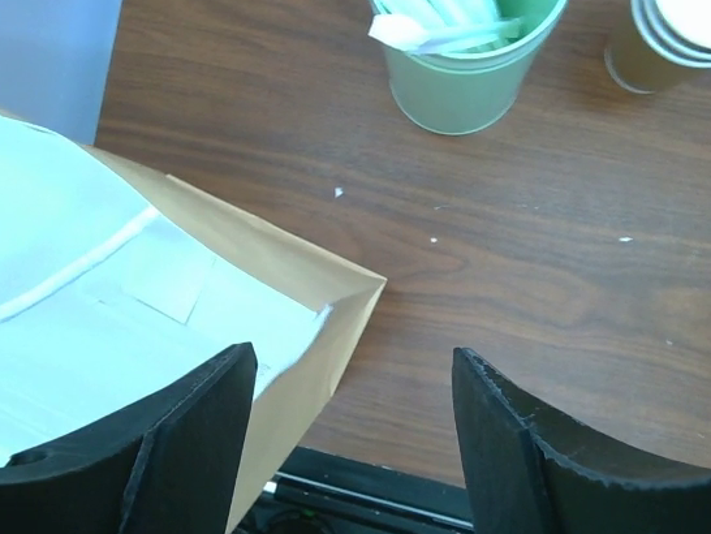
| the spot at pixel (263,34) depth from viewpoint (cm) | 43 |
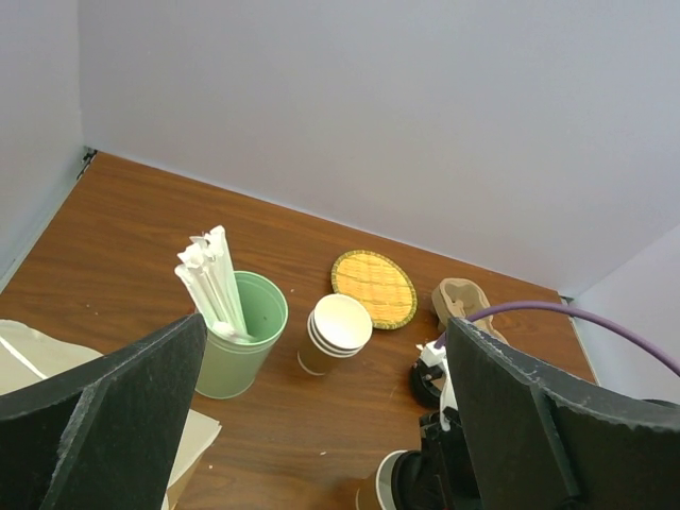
| the spot at pixel (456,104) depth from viewpoint (cm) | 71 |
